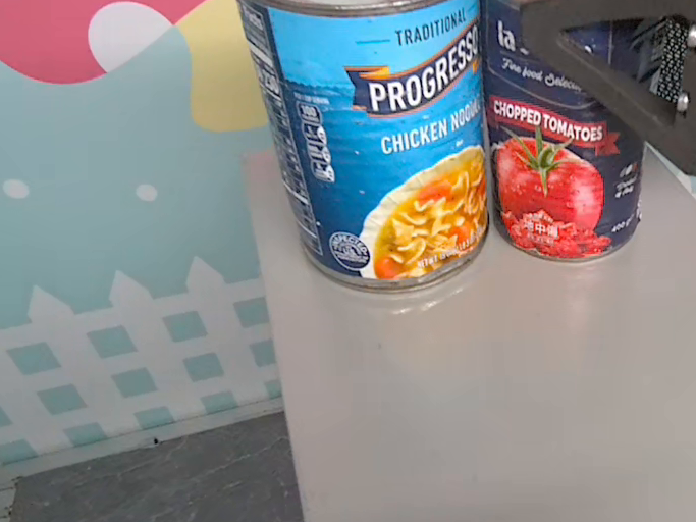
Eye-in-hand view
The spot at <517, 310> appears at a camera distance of 11 in.
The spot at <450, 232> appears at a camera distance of 11 in.
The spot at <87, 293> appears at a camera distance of 27 in.
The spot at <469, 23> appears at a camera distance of 10 in.
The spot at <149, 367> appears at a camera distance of 30 in.
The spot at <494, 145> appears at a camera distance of 12 in.
